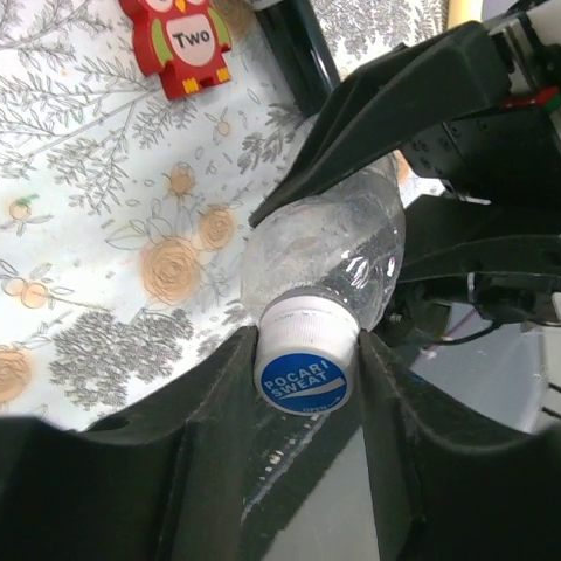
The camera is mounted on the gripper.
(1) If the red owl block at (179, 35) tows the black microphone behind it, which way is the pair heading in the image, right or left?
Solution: left
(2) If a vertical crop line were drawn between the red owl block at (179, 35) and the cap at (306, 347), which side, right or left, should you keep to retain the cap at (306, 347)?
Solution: right
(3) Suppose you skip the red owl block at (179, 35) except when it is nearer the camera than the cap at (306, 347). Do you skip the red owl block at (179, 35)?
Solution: yes
